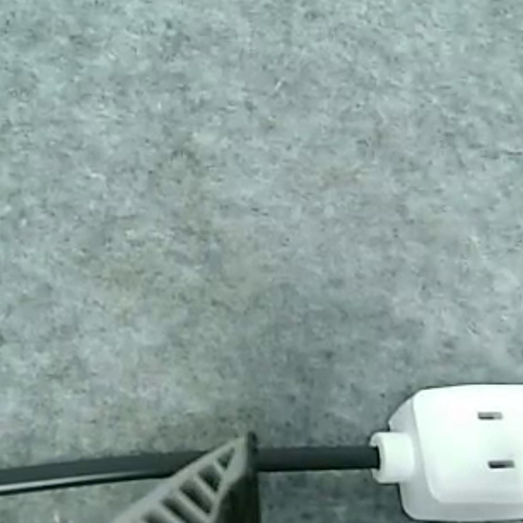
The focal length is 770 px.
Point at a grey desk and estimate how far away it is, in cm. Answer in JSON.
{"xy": [55, 168], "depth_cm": 19.9}
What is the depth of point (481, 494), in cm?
17.3
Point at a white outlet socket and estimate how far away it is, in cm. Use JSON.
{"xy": [498, 455], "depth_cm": 17.8}
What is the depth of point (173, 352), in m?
0.185
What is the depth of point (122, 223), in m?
0.198
